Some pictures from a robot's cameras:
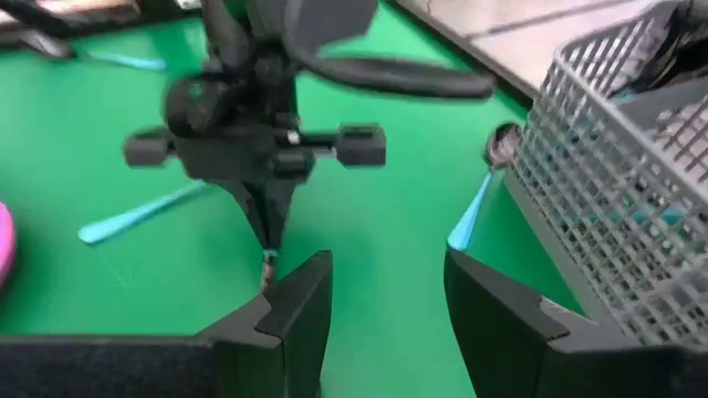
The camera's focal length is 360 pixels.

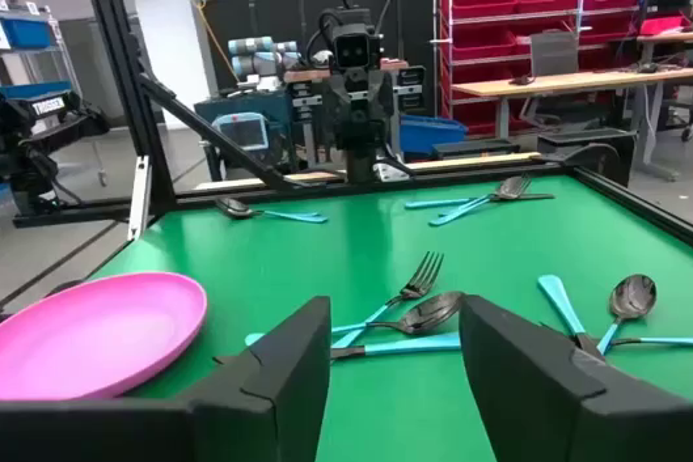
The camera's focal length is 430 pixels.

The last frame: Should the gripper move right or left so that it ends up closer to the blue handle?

right

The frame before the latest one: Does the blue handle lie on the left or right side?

left

